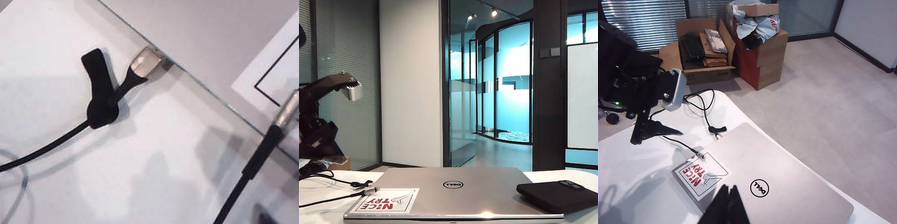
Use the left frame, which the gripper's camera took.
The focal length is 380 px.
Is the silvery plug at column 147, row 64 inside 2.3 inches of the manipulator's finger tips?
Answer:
no
